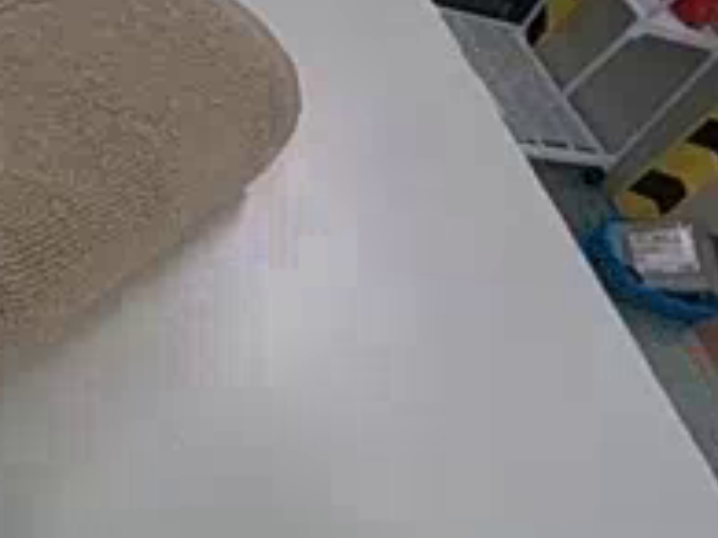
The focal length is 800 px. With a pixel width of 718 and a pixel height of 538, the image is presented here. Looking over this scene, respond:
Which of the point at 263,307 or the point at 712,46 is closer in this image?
the point at 263,307

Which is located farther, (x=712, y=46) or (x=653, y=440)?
(x=712, y=46)

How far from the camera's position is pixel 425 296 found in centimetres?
34.5

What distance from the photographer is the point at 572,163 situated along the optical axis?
2.21 meters

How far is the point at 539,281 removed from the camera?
0.39 m

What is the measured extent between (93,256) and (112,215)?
1.7 centimetres

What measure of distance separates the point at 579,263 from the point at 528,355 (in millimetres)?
81

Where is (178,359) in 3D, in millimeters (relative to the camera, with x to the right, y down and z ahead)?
(-60, 30, 260)

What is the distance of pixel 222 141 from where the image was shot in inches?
12.12

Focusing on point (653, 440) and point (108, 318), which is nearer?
point (108, 318)

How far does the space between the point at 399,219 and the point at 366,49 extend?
125mm

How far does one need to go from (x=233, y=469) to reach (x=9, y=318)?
0.273 feet

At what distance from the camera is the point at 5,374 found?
22.1 cm

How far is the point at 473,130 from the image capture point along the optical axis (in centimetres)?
44.3

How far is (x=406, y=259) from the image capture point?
13.93 inches

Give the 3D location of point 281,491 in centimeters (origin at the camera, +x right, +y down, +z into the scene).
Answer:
(-2.5, 7.0, 25.2)

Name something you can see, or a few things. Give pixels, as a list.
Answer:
- towel (42, 93)

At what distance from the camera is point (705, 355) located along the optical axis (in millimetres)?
2115
